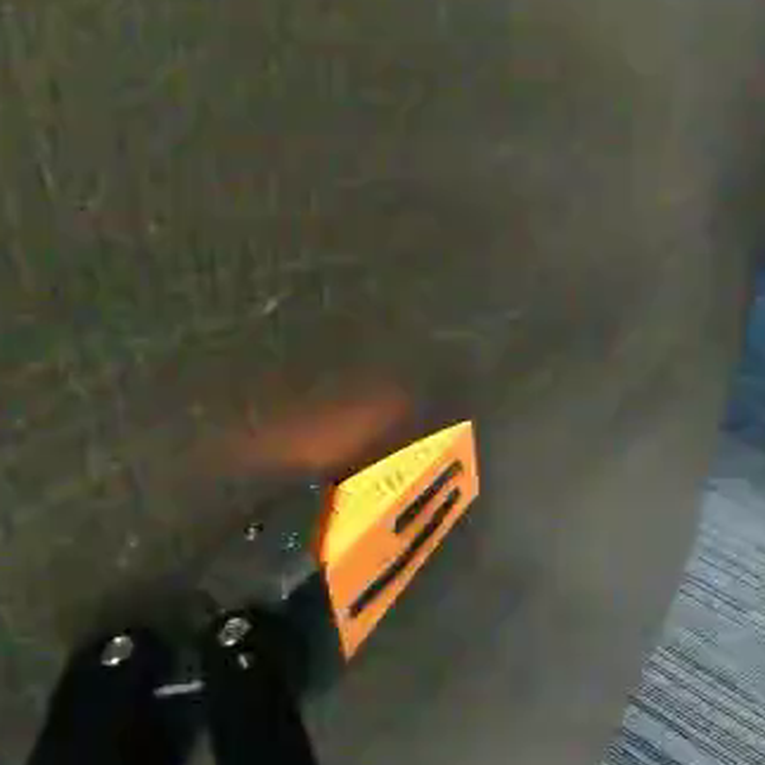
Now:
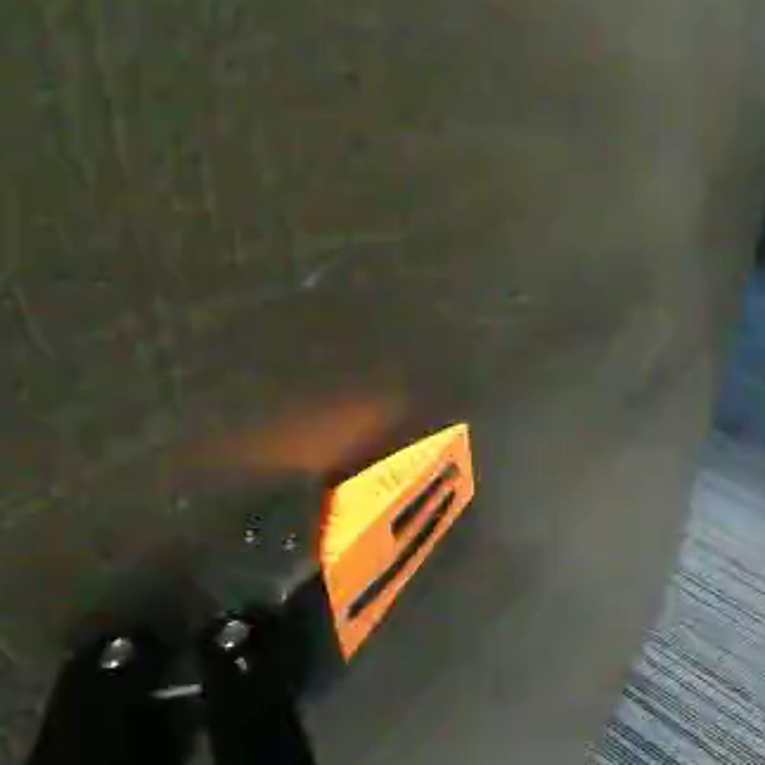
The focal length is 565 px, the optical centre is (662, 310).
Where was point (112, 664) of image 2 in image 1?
on the gripper
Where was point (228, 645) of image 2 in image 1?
on the gripper
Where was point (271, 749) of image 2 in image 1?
on the gripper
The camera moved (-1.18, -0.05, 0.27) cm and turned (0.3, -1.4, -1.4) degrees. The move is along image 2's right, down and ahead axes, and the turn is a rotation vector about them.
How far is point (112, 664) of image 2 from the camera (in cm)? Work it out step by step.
Match in image 1: it moves with the camera, so can't triangulate
Estimated depth ≈ 9.7 cm
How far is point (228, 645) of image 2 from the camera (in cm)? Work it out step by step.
Match in image 1: it moves with the camera, so can't triangulate
Estimated depth ≈ 10.0 cm
